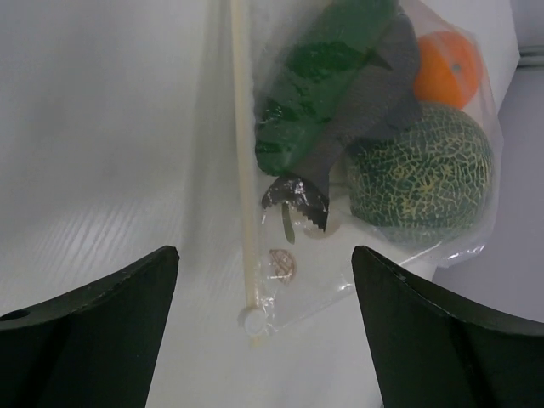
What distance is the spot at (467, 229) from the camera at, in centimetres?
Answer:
around 24.4 cm
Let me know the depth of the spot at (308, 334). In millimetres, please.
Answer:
around 343 mm
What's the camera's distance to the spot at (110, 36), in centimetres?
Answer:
around 16.6 cm
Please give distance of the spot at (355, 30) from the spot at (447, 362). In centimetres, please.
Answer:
around 20.7 cm
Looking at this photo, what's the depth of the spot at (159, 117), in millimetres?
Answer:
around 192 mm
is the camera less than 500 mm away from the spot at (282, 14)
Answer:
yes
